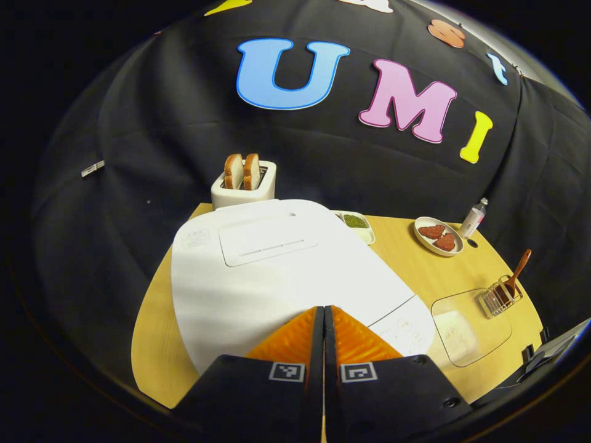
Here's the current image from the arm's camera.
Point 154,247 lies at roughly 71.3cm from the camera.
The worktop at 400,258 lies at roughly 46.0cm from the camera.
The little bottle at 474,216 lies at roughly 52.4cm from the camera.
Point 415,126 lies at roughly 50.0cm from the camera.
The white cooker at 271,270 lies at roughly 18.4cm from the camera.
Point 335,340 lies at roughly 9.5cm from the camera.
